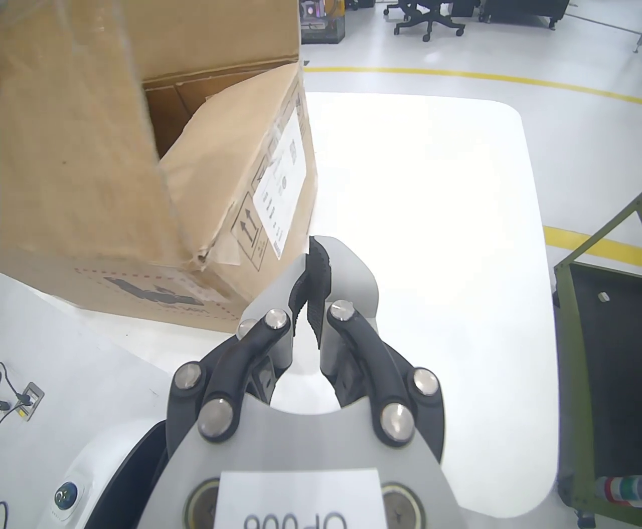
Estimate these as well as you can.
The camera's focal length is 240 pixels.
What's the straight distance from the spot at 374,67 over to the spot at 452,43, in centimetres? Estimated: 80.5 cm.
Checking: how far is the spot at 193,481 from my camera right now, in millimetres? I'd say 48 mm.
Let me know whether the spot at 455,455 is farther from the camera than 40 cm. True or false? False
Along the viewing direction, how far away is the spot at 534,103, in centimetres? Around 133.9 cm.
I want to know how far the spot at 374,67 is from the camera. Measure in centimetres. It's 181.8 cm away.
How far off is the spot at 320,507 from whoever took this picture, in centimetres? Approximately 4.5 cm.
